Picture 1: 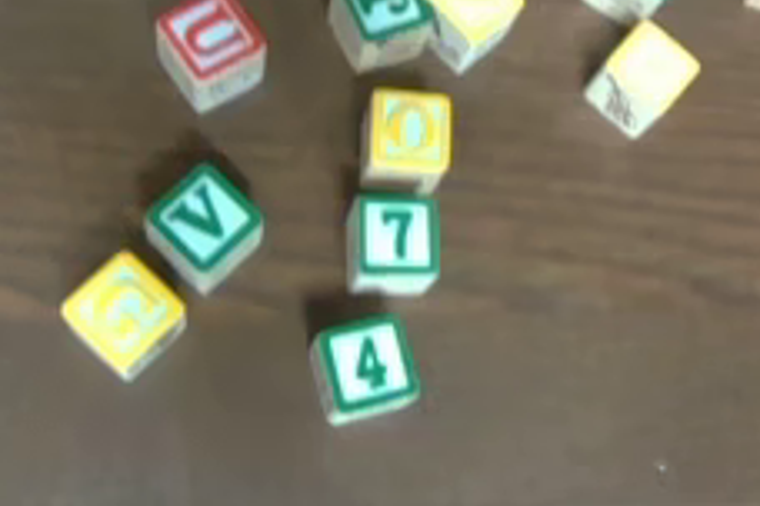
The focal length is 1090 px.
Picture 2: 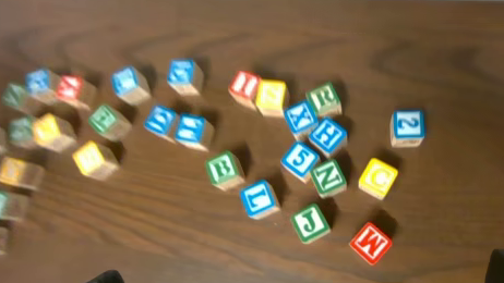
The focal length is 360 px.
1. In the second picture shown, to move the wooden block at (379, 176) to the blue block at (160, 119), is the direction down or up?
Up.
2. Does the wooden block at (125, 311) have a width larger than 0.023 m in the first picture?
Yep.
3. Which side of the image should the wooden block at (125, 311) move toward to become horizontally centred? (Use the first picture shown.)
Right.
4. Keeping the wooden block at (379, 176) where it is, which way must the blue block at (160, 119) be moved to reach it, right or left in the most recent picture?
Right.
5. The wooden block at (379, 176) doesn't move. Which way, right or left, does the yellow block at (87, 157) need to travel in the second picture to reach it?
Right.
